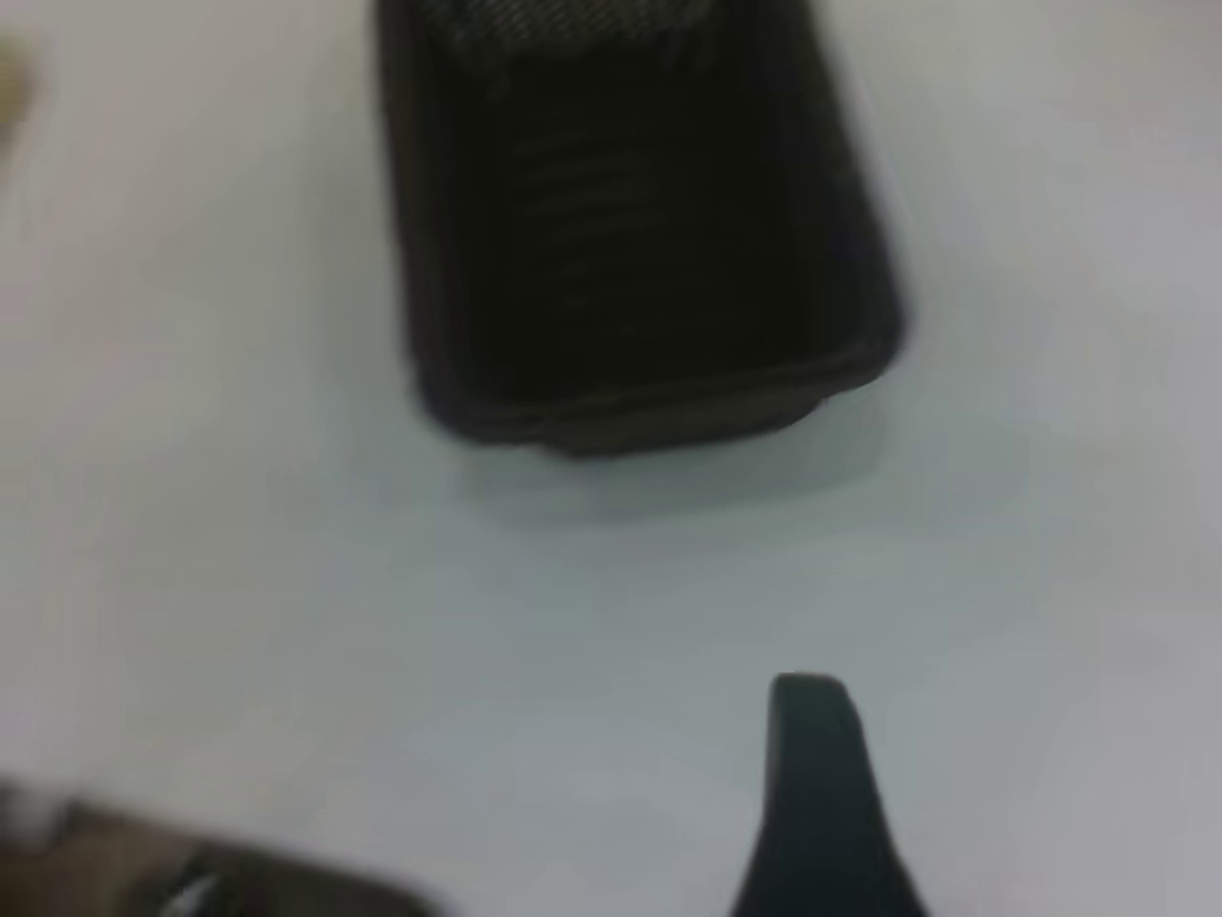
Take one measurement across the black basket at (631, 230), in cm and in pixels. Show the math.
Actual size ≈ 19.0 cm
Edge pixels: (396, 240), (868, 185)
Size in the image = √((868 - 396)² + (240 - 185)²) = 475 px
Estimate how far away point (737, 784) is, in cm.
47.2
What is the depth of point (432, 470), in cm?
54.4
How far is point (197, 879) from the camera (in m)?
0.474
